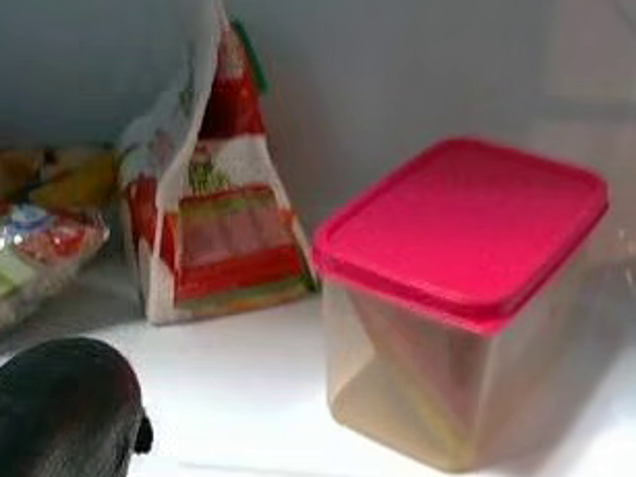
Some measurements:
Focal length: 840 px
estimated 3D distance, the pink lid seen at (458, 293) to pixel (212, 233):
11.6 cm
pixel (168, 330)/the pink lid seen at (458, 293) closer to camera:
the pink lid seen at (458, 293)
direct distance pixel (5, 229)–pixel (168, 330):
6.6 cm
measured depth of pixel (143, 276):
30.4 cm
